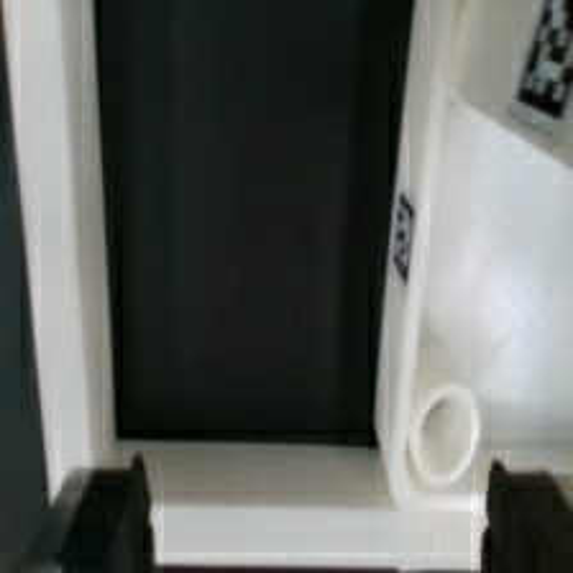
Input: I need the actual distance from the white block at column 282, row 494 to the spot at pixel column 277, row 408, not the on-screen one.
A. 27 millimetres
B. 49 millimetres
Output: A.
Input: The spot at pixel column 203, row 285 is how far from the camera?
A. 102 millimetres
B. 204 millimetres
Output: B.
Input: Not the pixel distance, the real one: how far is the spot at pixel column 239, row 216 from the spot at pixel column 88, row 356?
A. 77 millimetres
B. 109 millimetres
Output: A.
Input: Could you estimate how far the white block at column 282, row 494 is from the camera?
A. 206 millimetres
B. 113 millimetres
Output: A.
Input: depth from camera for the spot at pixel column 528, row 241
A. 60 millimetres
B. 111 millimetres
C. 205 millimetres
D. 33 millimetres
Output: C.
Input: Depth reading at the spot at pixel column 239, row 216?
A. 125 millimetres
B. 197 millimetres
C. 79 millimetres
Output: B.
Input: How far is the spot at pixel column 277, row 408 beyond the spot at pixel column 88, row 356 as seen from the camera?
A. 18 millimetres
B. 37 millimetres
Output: B.
